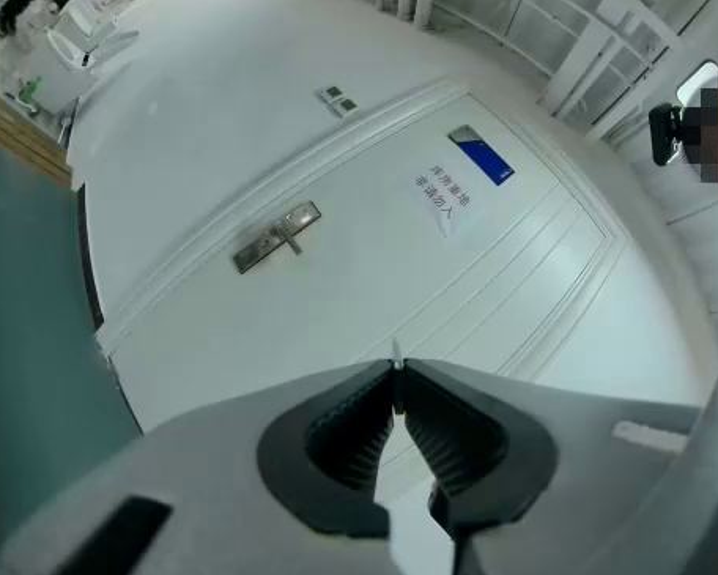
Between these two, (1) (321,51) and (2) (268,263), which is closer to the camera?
(2) (268,263)

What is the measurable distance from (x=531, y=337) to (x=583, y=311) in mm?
260

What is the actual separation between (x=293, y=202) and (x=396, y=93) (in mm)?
649

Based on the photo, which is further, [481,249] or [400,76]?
[400,76]

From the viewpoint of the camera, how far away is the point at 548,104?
0.713m

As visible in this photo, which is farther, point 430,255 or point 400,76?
point 400,76

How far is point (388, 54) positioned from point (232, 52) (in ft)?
3.062

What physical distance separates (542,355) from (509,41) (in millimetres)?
1460

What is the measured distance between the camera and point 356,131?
77.9 centimetres

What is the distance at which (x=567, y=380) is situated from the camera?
2.132 feet

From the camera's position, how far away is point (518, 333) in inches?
26.85

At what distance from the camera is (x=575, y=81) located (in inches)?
20.50

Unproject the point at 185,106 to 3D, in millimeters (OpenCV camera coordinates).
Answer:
(-945, -891, 886)

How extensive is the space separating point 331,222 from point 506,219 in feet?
2.029

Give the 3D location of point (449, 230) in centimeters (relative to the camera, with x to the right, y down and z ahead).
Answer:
(30.1, -18.5, 73.5)

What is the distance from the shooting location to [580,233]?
0.691 meters

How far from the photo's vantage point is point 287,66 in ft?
2.823

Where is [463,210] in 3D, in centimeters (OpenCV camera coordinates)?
(36.0, -26.1, 73.7)

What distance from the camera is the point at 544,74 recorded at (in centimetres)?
76.5

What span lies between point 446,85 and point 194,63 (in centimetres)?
151.3

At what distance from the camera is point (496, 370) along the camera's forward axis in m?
0.675
